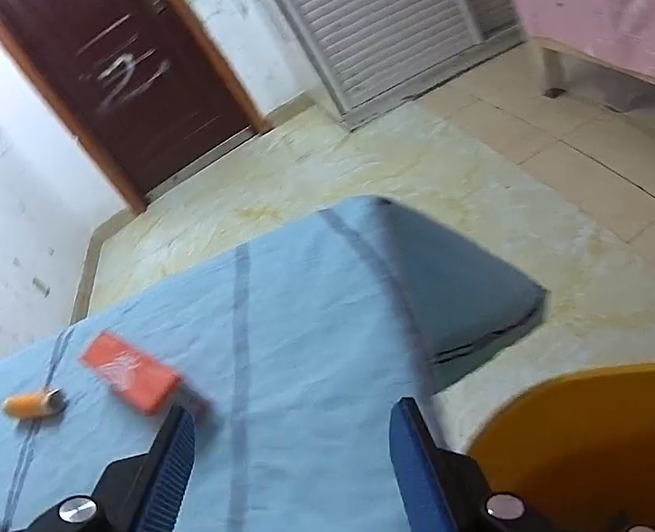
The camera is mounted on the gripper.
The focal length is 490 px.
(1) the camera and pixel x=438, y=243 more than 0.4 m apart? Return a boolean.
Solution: False
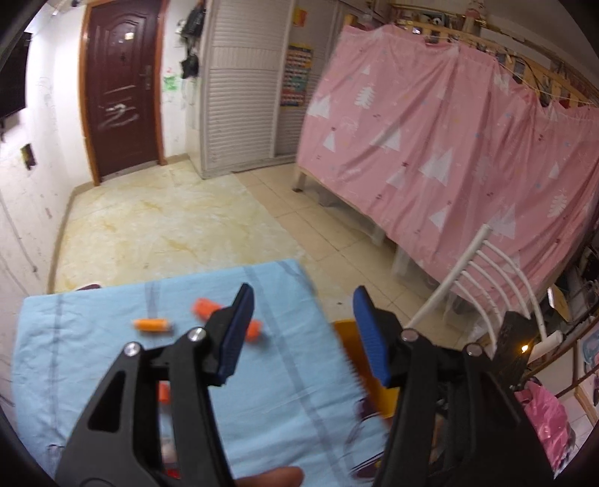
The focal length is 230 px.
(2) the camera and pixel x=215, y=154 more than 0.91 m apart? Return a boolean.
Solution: True
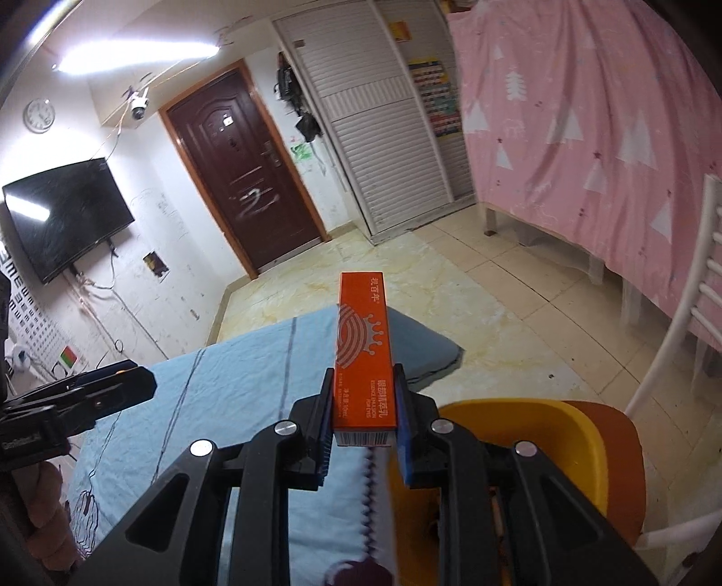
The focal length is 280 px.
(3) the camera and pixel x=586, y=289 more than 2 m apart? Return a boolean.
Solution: False
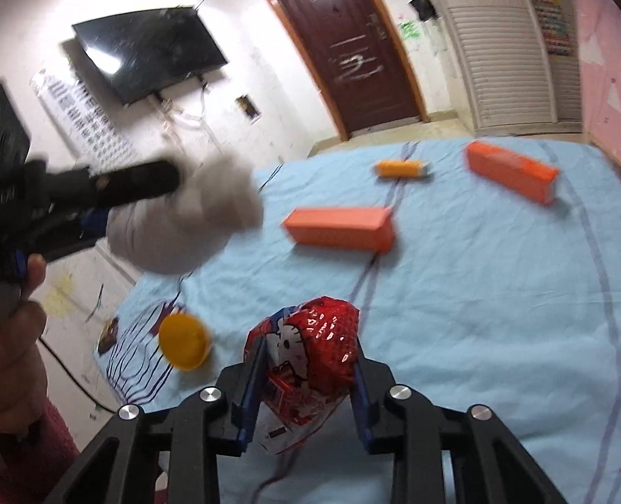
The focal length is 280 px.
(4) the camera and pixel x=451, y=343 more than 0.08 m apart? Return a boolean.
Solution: True
